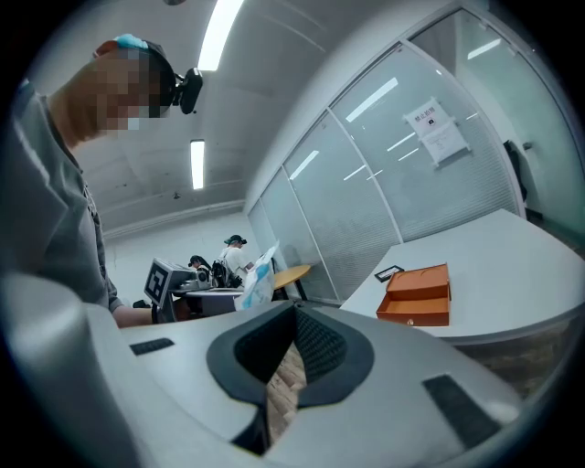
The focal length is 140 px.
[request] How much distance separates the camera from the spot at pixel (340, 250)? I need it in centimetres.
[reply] It's 171.2 cm away.
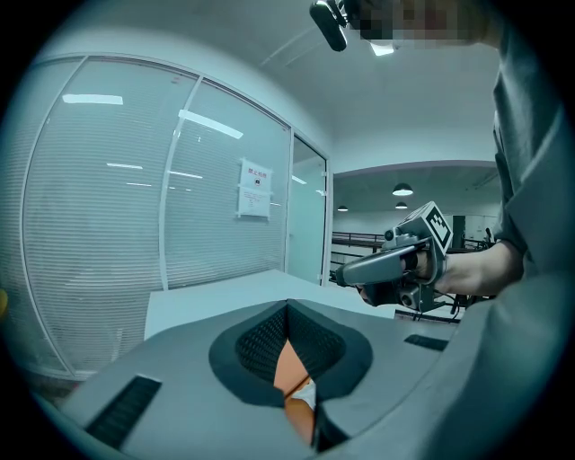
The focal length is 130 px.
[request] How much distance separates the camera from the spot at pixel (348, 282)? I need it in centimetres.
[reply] It's 14.5 cm away.
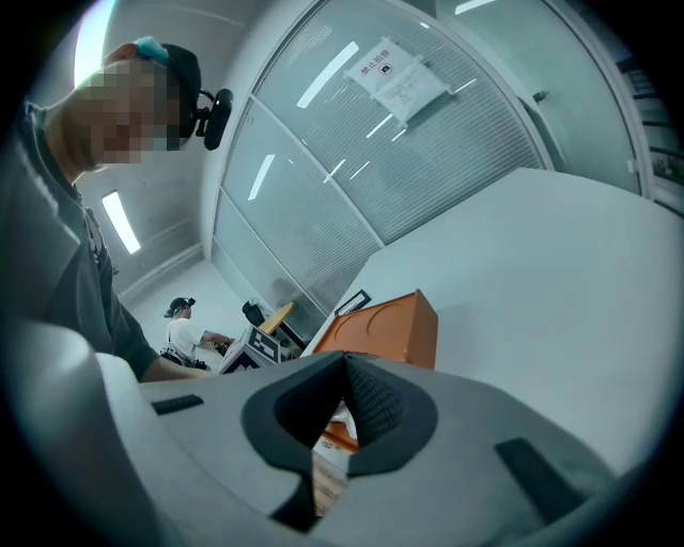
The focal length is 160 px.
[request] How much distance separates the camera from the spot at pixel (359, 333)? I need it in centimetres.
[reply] It's 31.3 cm away.
